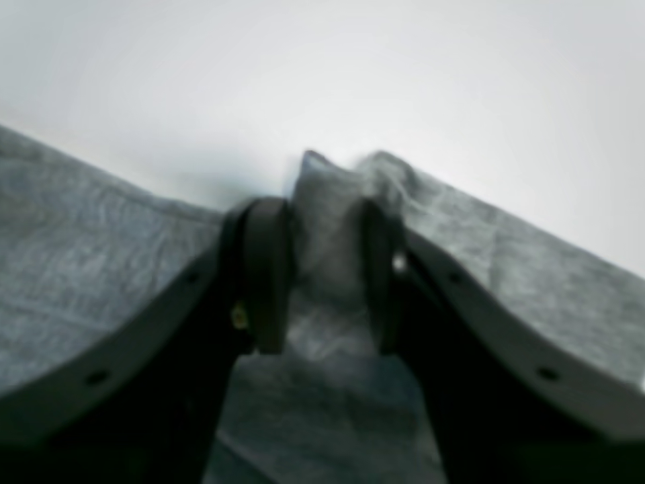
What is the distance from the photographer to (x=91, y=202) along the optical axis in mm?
112

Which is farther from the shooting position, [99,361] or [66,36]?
[66,36]

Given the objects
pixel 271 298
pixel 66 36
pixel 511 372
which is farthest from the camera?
pixel 66 36

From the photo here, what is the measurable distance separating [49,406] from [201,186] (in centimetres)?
8.4

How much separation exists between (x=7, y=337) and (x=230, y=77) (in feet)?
0.349

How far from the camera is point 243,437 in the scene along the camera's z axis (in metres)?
0.114

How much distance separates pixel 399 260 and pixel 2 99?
0.138 metres

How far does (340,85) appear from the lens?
0.120 metres

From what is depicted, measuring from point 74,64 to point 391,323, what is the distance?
12.8 centimetres

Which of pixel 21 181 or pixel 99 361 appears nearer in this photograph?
pixel 99 361

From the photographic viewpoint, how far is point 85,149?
12.2cm

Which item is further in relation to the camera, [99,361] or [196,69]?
[196,69]

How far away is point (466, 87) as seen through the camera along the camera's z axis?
0.396 ft

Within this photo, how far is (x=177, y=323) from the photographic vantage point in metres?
0.066

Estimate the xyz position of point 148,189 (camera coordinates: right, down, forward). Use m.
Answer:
(-0.056, -0.017, 0.119)

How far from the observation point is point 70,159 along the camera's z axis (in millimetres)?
118

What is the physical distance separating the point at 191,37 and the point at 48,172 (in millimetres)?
62

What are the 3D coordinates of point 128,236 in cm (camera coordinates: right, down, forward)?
(-5.9, -0.2, 11.2)

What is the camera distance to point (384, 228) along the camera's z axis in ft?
0.287

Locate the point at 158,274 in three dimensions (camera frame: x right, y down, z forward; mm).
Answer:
(-50, 10, 113)

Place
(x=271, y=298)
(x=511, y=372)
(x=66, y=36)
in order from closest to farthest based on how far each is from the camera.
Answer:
1. (x=511, y=372)
2. (x=271, y=298)
3. (x=66, y=36)

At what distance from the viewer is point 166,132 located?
121 millimetres
